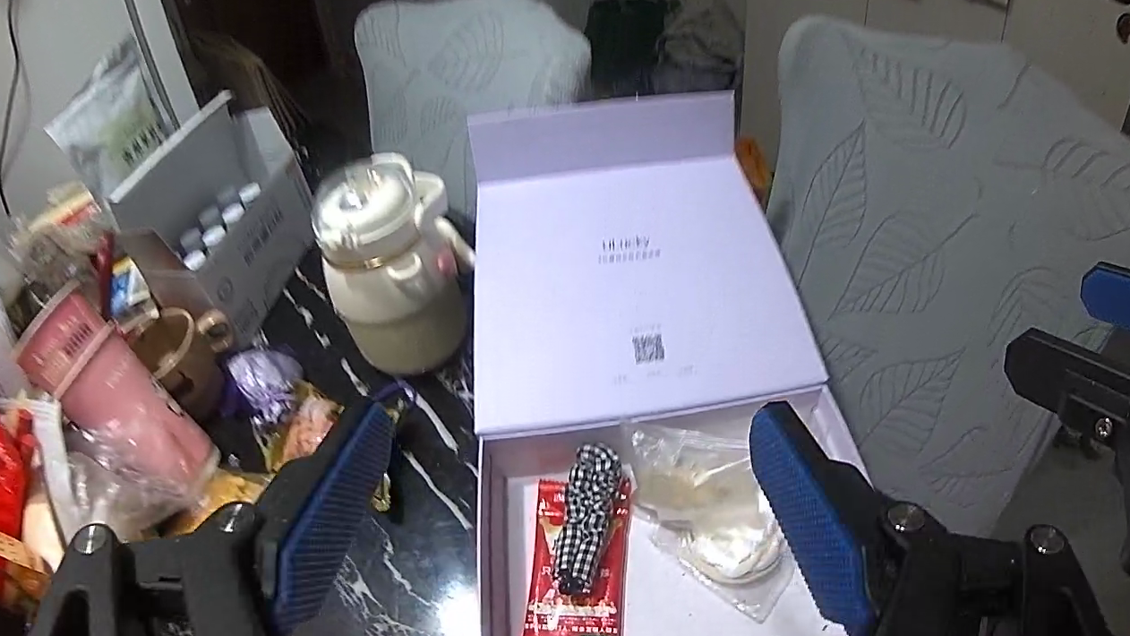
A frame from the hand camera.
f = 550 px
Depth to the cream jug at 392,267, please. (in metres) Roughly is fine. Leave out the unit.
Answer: 0.36
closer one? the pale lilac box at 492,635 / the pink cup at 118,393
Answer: pale lilac box
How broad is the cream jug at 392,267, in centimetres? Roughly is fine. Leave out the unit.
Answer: 10
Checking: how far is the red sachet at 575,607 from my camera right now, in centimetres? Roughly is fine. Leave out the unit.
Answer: 27
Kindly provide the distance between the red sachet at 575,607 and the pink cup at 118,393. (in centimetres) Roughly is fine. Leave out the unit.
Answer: 33
